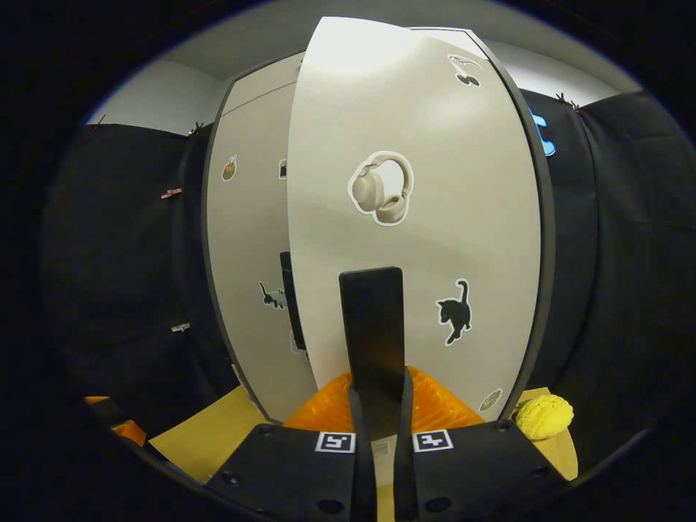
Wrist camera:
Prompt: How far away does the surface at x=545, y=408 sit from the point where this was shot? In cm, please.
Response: The camera is 23.0 cm from the surface at x=545, y=408.

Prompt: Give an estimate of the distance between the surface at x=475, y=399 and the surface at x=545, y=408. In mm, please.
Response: Approximately 353 mm.

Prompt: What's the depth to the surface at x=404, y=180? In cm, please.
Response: That's 11.5 cm.

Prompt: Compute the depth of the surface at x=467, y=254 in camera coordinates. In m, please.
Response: Close to 0.120 m.

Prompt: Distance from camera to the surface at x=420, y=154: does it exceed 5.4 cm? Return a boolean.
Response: True

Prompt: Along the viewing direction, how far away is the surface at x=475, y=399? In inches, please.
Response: 5.3 in or so.

